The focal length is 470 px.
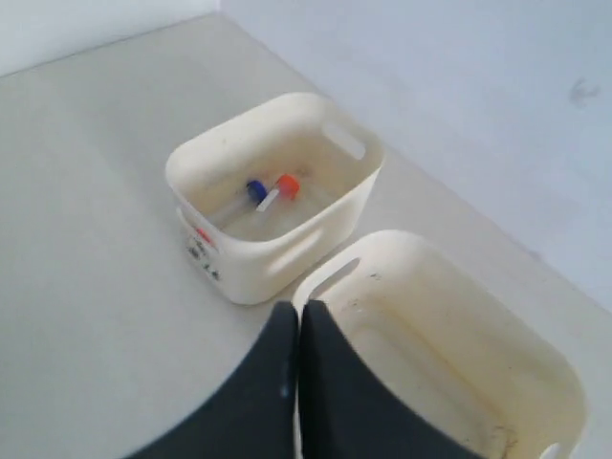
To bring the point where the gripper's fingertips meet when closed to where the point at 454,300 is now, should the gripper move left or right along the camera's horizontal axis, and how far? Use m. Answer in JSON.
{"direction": "right", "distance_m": 0.167}

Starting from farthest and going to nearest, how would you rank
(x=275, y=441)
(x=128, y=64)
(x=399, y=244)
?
(x=128, y=64)
(x=399, y=244)
(x=275, y=441)

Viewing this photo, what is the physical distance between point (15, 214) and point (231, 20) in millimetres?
619

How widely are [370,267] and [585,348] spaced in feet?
0.971

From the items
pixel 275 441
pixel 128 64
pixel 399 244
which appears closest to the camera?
pixel 275 441

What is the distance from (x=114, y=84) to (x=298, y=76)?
34.2 cm

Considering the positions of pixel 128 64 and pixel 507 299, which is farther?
pixel 128 64

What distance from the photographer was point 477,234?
27.38 inches

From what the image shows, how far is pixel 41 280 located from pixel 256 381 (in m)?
0.601

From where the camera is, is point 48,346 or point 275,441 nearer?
point 275,441

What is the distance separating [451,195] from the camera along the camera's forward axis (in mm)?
745

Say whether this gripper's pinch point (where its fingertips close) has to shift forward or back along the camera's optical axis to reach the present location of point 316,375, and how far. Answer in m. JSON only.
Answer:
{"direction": "back", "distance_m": 0.036}

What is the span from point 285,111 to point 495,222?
1.148ft

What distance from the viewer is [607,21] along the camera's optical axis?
47.2 cm

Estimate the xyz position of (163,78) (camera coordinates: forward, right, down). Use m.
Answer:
(0.886, -0.264, -0.242)

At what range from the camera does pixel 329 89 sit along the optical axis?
0.851 m

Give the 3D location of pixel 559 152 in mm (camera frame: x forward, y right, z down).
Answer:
(575, 309, -68)

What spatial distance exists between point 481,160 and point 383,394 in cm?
64.3

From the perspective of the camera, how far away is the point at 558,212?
2.017ft

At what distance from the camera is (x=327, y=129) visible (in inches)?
25.53

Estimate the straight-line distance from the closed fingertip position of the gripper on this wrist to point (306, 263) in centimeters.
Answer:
46.5

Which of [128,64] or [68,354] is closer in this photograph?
[68,354]

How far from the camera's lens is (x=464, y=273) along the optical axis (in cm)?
49.6

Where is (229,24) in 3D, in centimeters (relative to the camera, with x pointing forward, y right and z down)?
(103.8, -16.5, -40.3)

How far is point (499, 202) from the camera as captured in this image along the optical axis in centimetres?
68.0

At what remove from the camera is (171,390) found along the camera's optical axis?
509mm

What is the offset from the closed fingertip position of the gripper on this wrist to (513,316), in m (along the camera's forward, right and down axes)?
(0.345, 0.205, 0.073)
